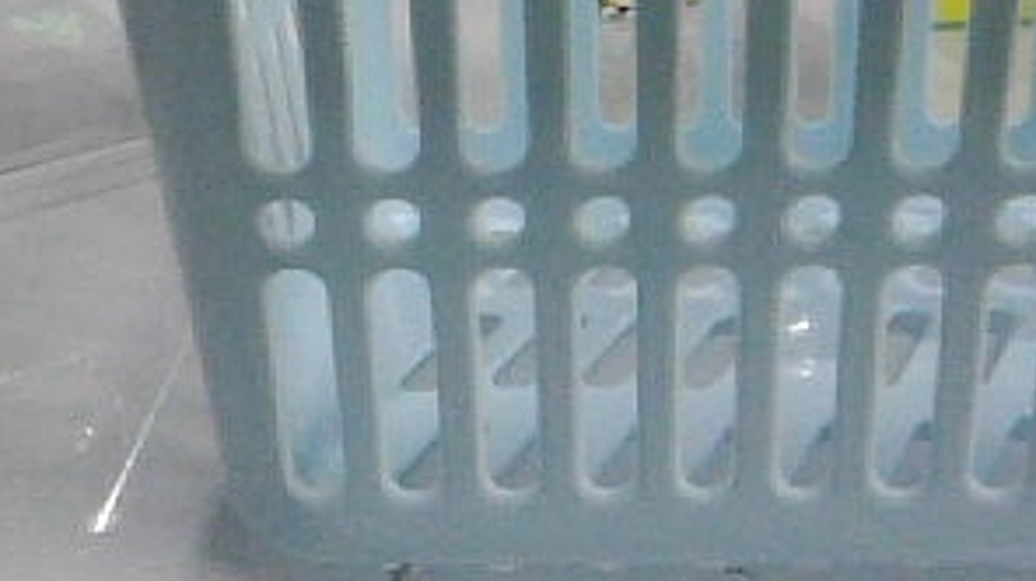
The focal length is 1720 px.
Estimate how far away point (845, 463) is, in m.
0.335
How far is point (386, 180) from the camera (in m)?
0.306
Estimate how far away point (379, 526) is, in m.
0.342
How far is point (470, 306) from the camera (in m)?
0.318
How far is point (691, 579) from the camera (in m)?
0.359
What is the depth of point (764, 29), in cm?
29.3
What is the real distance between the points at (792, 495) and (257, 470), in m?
0.106
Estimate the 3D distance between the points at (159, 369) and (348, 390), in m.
0.126
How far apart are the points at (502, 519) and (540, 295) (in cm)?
5.3
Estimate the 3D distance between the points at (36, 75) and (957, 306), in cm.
39.2
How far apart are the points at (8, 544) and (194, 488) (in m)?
0.040
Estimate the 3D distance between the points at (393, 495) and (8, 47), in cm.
36.1
